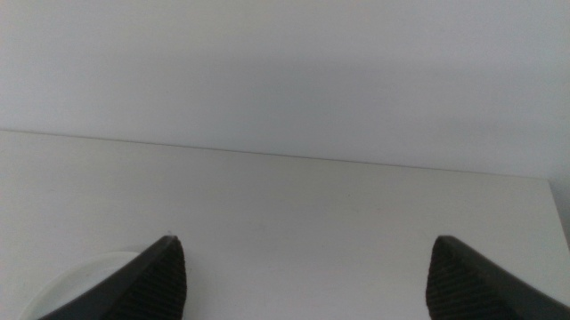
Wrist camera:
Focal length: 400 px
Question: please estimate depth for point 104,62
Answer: Somewhere near 57.7 cm.

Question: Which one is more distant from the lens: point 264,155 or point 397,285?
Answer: The more distant is point 264,155.

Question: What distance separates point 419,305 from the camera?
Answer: Maybe 45.4 cm.

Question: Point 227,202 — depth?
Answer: Close to 58.1 cm.

